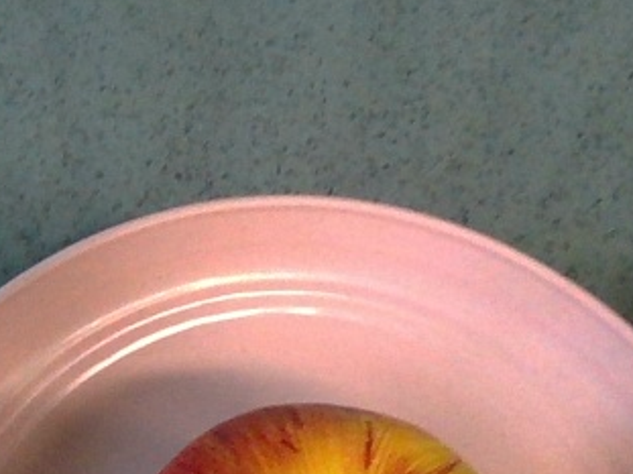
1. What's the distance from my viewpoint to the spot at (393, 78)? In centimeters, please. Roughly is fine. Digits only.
29
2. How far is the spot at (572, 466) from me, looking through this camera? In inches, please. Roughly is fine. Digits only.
8
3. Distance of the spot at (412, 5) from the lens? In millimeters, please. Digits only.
321
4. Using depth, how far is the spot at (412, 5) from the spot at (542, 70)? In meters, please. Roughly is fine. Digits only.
0.06
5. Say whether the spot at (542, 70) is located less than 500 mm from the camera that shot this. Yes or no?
Yes.
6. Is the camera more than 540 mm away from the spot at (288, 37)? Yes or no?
No.
